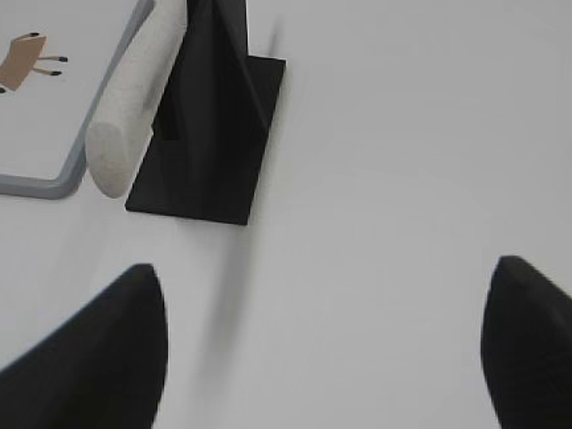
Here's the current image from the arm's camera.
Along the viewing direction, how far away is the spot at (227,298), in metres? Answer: Its depth is about 0.386 metres.
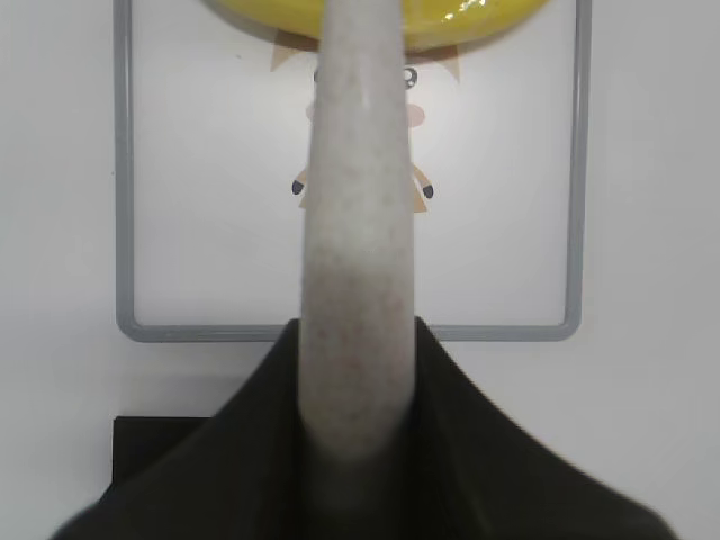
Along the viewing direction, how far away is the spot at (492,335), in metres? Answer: Its depth is about 0.267 metres.
